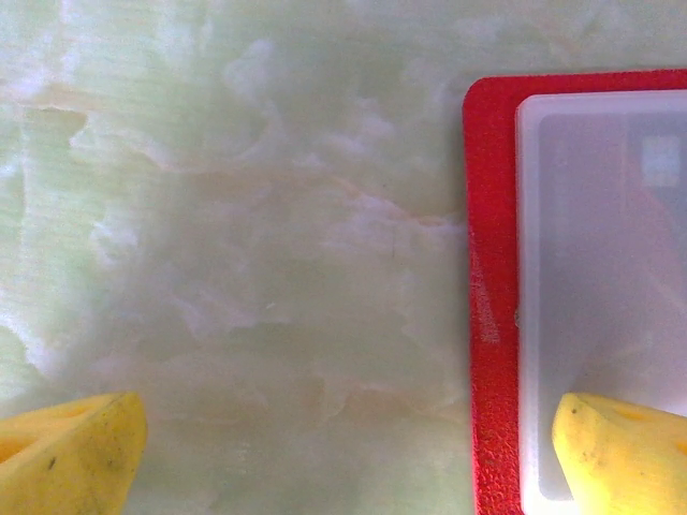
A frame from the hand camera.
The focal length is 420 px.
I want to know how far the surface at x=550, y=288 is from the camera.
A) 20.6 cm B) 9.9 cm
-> B)
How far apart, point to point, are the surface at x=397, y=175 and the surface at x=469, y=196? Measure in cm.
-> 1.8 cm
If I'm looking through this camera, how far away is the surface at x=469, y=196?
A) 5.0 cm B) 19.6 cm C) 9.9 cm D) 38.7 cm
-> C)
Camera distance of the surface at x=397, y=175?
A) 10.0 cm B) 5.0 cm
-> A)
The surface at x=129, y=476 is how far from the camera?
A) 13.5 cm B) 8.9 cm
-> B)
